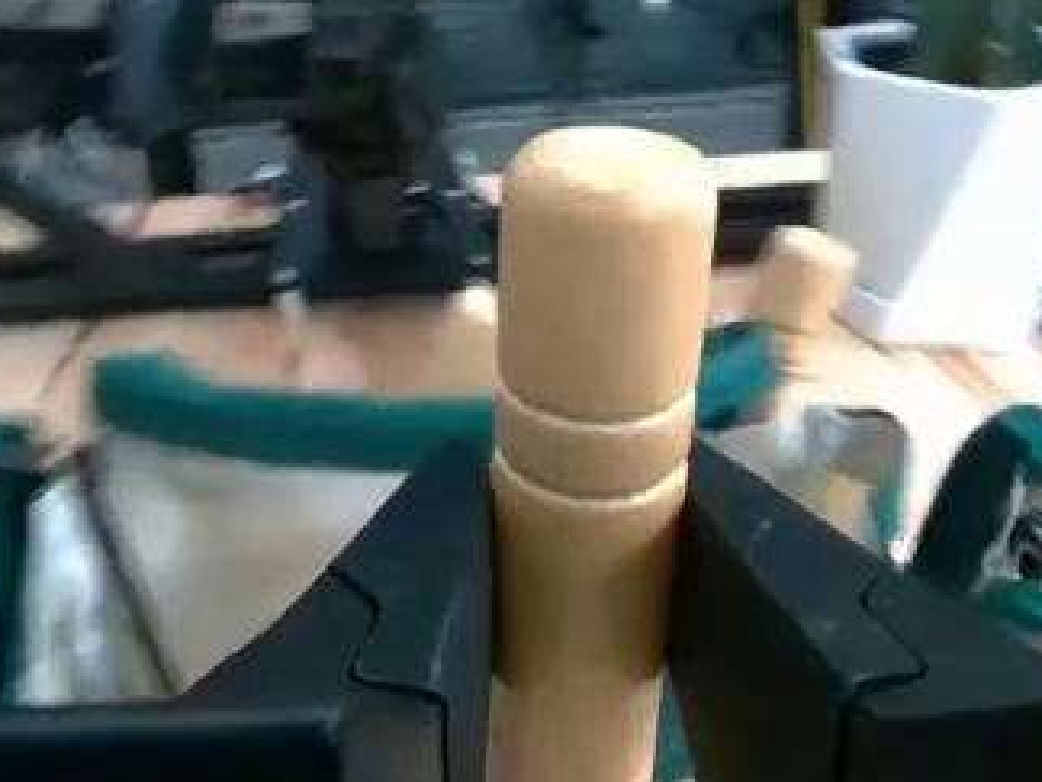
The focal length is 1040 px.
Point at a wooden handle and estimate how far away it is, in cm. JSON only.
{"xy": [606, 188], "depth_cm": 7.8}
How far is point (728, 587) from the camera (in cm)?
7.7
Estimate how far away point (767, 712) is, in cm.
7.0
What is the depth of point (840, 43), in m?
0.532
